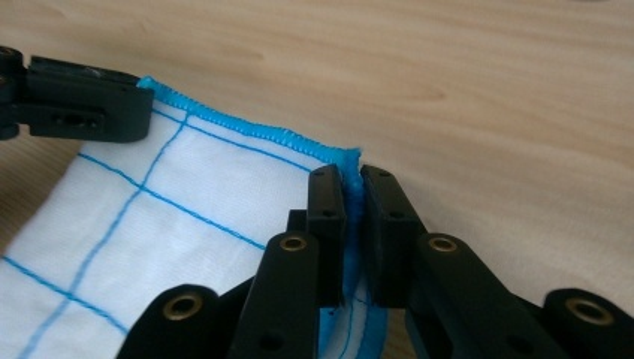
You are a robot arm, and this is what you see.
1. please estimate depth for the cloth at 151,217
About 132mm.
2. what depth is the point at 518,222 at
About 116mm.
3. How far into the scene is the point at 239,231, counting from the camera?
About 116mm.
